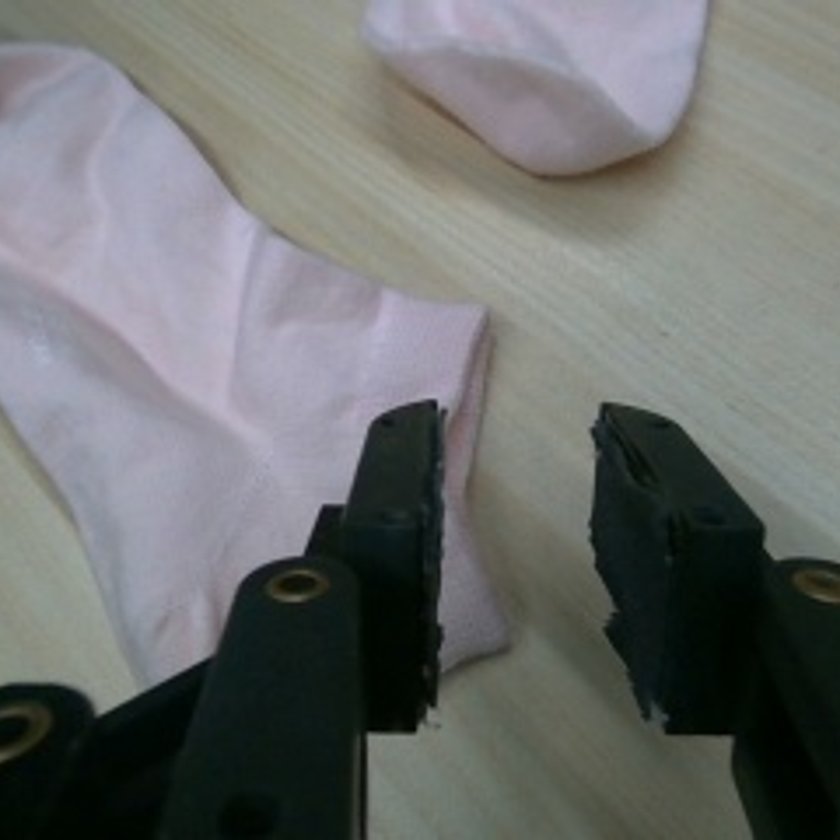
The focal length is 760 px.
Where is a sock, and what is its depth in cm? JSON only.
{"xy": [561, 75], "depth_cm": 13.8}
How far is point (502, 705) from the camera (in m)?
0.13
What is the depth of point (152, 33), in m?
0.20
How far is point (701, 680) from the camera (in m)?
0.08
